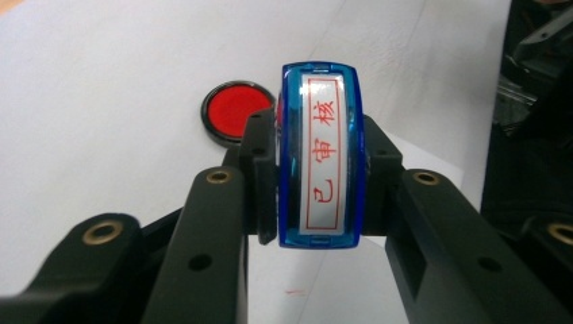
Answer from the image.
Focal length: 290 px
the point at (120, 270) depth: 5.4 centimeters
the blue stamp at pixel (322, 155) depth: 8.4 centimeters
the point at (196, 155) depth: 24.8 centimeters
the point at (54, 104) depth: 25.6 centimeters
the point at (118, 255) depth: 5.5 centimeters
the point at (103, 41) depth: 29.6 centimeters
